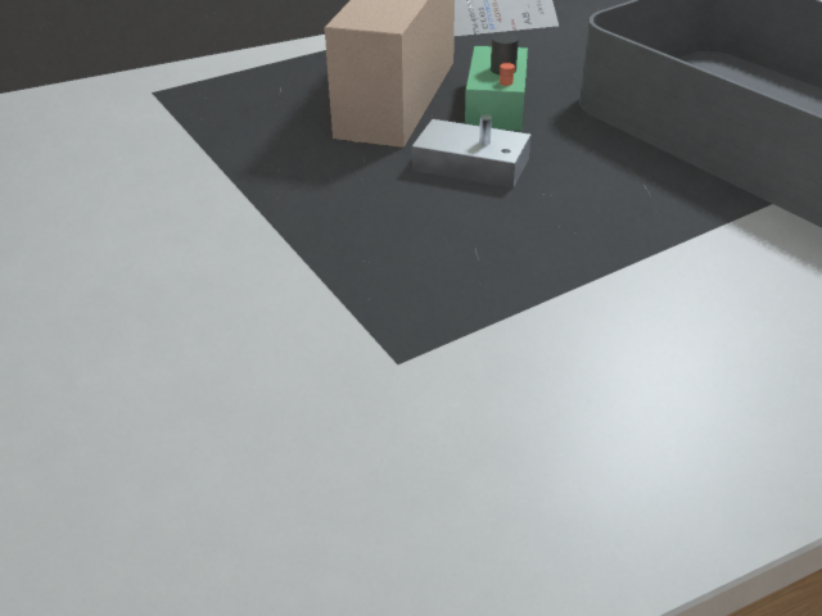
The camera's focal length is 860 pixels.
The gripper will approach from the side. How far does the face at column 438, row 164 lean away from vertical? Approximately 0°
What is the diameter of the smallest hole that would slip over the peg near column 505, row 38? Approximately 2 centimeters
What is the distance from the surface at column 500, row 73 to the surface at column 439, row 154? Approximately 11 centimeters
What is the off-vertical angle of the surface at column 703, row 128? Approximately 0°
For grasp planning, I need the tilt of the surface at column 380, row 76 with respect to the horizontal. Approximately 90°
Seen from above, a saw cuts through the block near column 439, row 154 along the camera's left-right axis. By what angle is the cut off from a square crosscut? Approximately 69°
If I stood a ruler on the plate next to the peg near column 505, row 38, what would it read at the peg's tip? Approximately 3 centimeters
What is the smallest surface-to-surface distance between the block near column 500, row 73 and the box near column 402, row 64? Approximately 3 centimeters
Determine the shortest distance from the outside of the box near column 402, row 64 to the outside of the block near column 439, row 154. Approximately 2 centimeters
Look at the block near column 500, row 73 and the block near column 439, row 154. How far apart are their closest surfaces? Approximately 4 centimeters
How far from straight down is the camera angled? Approximately 51°
